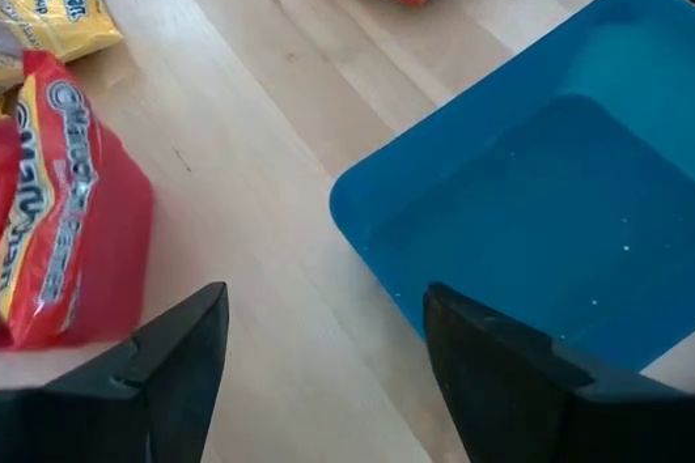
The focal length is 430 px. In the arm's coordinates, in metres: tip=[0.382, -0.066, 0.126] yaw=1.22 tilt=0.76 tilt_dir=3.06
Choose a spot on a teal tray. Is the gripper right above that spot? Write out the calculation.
Teal tray: at (558, 228)
Going straight down, the gripper lands at: (375, 348)
Error right in the image ≈ 0.102 m
Error up in the image ≈ 0.061 m
Image right, in the arm's axes = (cos(yaw), sin(yaw)) = (cos(1.22), sin(1.22)) = (0.344, 0.939)
Image up, in the arm's axes = (-sin(yaw), cos(yaw)) = (-0.939, 0.344)
Move = error right × image right + error up × image up = 0.102 × (0.344, 0.939) + 0.061 × (-0.939, 0.344) = (-0.022, 0.117) m
Target = tip + move = (0.382, -0.066) + (-0.022, 0.117) = (0.360, 0.051) m
Length of the move = √((-0.022)² + 0.117²) = 0.119 m
Lined up (within 0.02 m)? 0.119 ≥ 0.02, so no
